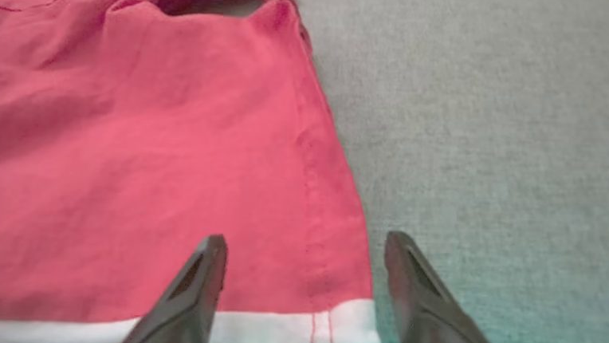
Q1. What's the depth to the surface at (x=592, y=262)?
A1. 10.8 cm

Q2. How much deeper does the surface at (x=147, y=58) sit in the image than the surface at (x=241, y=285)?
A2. 6.9 cm

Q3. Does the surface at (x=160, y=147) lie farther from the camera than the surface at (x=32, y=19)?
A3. No

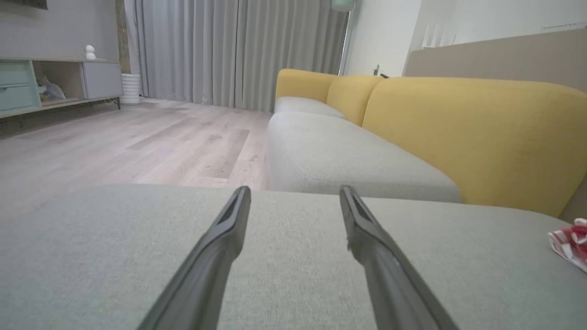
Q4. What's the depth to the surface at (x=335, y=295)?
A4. 21.3 cm

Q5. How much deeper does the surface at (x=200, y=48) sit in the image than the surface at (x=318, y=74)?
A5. 41.4 cm

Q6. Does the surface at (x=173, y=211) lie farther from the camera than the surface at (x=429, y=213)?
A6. No

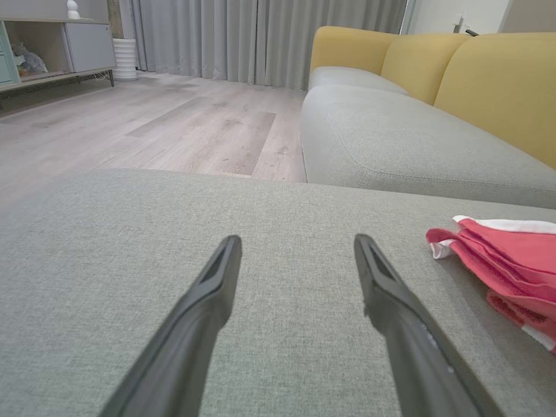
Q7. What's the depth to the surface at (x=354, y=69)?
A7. 241.0 cm

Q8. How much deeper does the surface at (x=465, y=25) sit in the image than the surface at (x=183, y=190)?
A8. 139.8 cm

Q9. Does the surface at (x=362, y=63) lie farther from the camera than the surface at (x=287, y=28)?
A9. No

